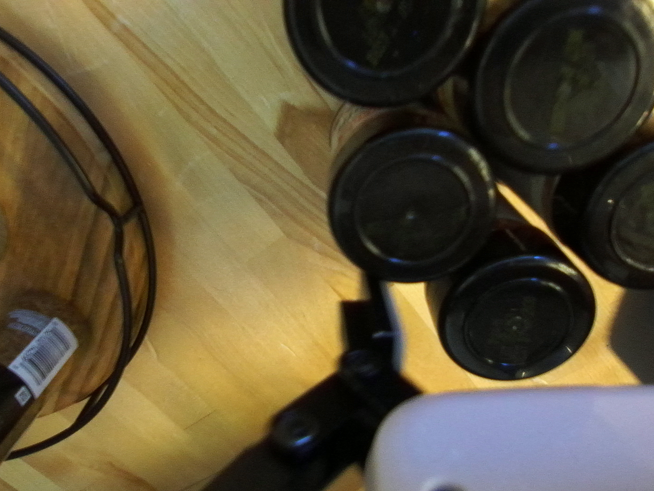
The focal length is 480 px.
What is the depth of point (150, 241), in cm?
23.1
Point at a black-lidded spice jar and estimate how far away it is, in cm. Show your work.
Position in the image: (411, 197)
Edge pixels: (330, 192), (495, 196)
Apparent span = √((495 − 330)² + (196 − 192)²) = 165 px
Real span ≈ 4.2 cm
Depth = focal length × real span ÷ apparent span = 480 × 4.2 ÷ 165 = 12.2 cm
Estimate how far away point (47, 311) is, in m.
0.225
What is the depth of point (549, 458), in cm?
7.0
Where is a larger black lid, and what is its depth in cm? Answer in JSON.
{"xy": [571, 72], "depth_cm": 10.8}
